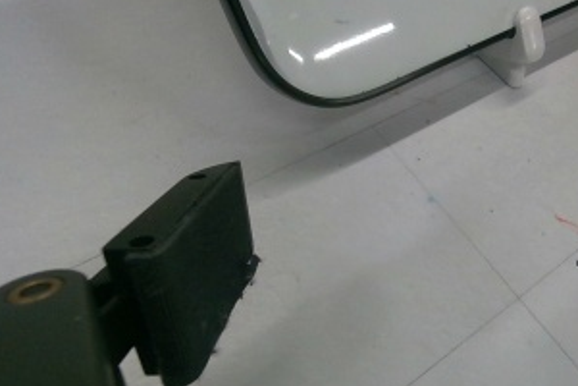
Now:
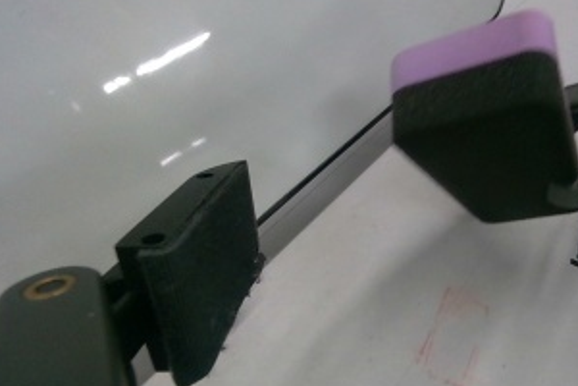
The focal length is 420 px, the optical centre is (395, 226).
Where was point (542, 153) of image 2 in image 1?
moved
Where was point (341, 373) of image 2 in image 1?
out of view
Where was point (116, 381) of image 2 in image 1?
on the gripper
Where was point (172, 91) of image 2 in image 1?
out of view
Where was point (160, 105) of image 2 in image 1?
out of view
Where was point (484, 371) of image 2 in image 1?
out of view
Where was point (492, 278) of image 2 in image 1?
out of view
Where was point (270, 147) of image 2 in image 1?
out of view
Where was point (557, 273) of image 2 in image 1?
out of view
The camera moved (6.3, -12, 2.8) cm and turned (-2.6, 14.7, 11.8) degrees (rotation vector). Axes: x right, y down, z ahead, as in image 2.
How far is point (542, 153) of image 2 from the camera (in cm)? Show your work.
Match in image 1: it moved, so can't triangulate
Depth by eye ≈ 13.4 cm
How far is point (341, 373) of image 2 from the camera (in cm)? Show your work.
Match in image 1: out of view, so can't triangulate
Depth by eye ≈ 18.0 cm
